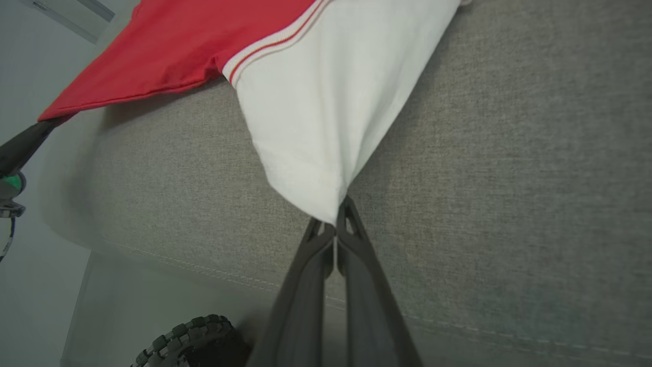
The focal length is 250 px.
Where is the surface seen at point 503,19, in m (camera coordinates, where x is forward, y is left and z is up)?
(0.106, -0.078, 0.071)

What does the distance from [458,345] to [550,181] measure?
0.246ft

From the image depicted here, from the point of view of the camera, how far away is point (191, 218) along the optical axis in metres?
0.185

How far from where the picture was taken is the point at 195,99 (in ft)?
0.648

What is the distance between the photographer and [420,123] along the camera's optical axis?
116 mm

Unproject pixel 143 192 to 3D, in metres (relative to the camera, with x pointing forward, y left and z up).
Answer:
(0.220, 0.163, -0.011)

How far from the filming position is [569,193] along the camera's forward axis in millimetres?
89

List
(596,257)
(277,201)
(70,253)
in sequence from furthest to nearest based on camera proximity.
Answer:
(70,253), (277,201), (596,257)

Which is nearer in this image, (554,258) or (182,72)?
(554,258)

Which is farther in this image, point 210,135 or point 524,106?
point 210,135

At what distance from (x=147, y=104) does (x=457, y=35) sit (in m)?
0.260

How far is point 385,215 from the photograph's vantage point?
11.9cm

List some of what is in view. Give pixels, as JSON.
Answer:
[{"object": "wheel", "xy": [193, 341]}, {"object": "sleeve", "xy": [326, 102]}]

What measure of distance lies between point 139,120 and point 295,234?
0.685 ft

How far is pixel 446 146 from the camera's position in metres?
0.109

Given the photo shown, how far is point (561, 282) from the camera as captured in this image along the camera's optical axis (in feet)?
0.288

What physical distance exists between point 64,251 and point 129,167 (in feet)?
2.244

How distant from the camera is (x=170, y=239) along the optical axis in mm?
197
